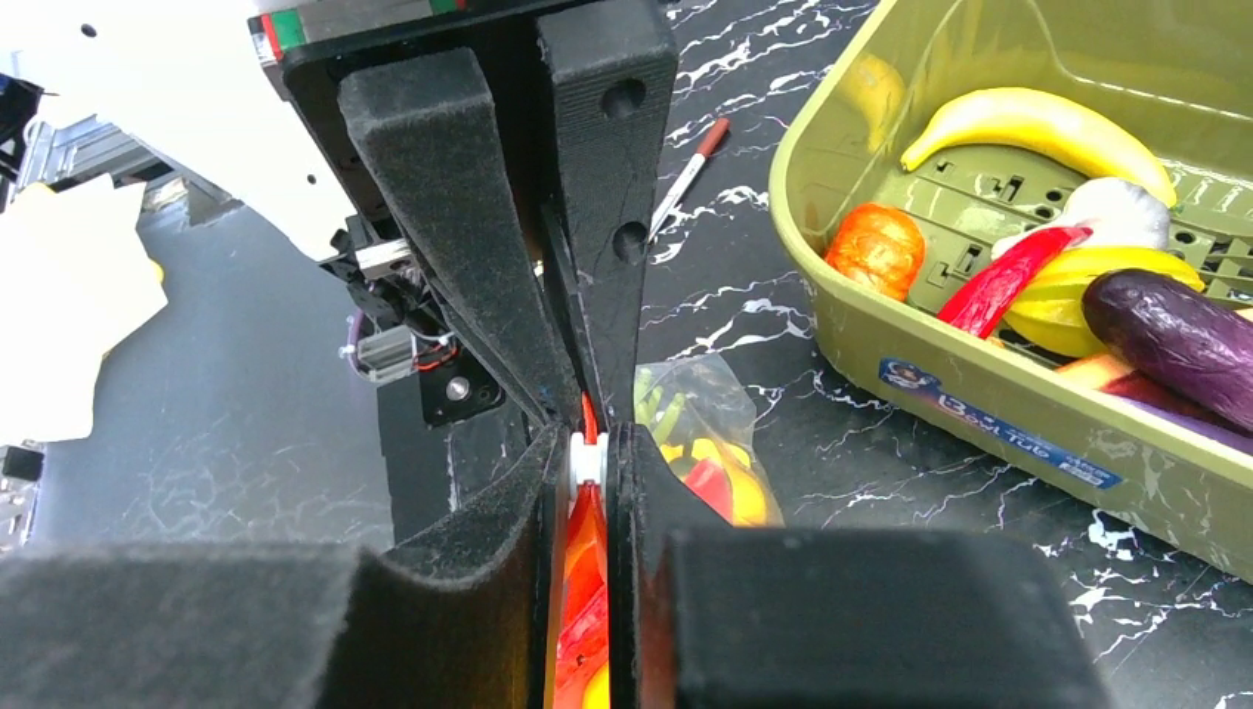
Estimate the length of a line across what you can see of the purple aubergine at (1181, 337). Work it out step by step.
Actual size: about 4.4 cm
Edge pixels: (1157, 382), (1204, 296)
Apparent size = sqrt((1204 - 1157)^2 + (382 - 296)^2) = 98 px
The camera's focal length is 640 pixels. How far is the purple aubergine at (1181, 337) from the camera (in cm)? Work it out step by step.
Distance from the camera = focal length * actual size / apparent size = 640 * 4.4 / 98 = 28.7 cm
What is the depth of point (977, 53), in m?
0.422
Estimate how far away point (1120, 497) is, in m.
0.310
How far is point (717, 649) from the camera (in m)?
0.031
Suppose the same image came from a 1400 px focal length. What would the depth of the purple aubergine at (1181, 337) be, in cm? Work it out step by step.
Distance from the camera = focal length * actual size / apparent size = 1400 * 4.4 / 98 = 62.9 cm
